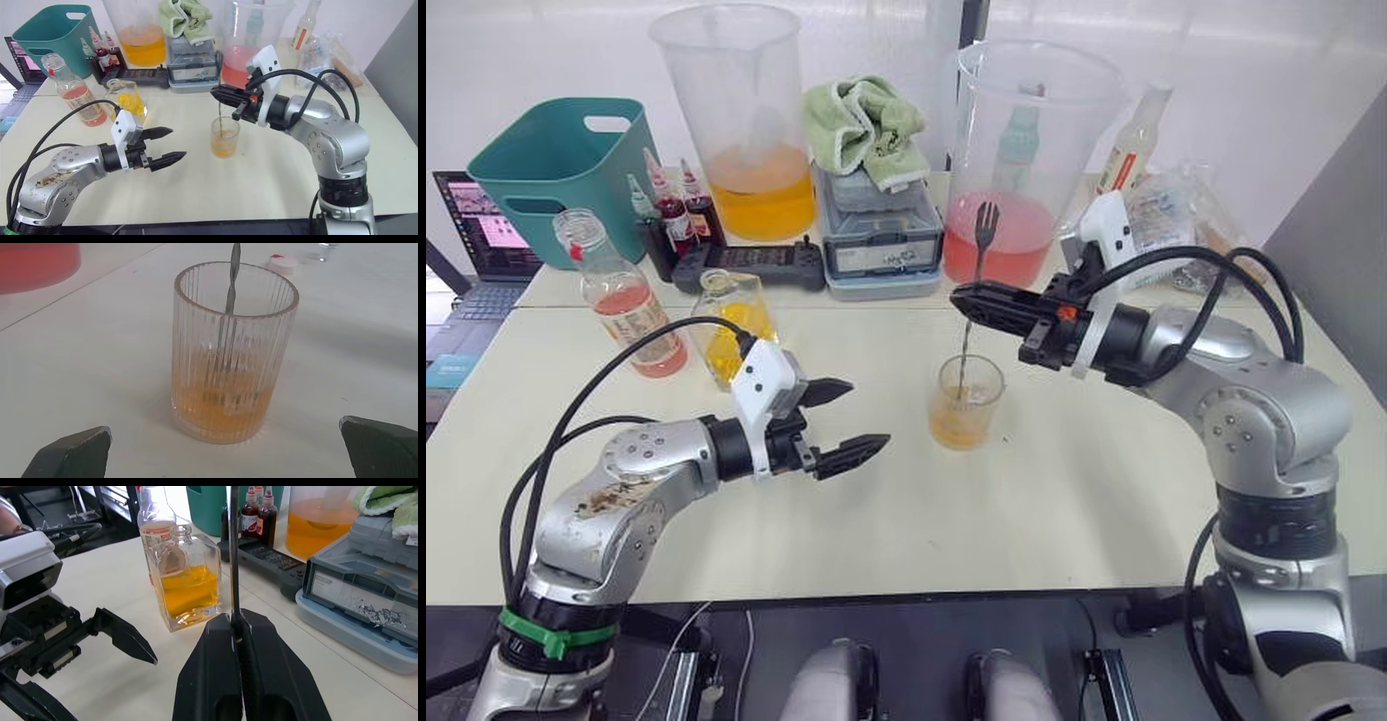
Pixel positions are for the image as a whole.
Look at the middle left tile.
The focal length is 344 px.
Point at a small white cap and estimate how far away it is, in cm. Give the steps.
Pixel: (281, 263)
Endpoints: (269, 257), (295, 270)
Size in the image = sqrt((295 - 269)^2 + (270 - 257)^2) = 29 px
True size ≈ 3.6 cm
Depth = focal length * true size / size in the image = 344 * 3.6 / 29 = 42.7 cm
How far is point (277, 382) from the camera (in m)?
0.262
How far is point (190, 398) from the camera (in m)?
0.195
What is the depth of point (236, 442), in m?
0.216
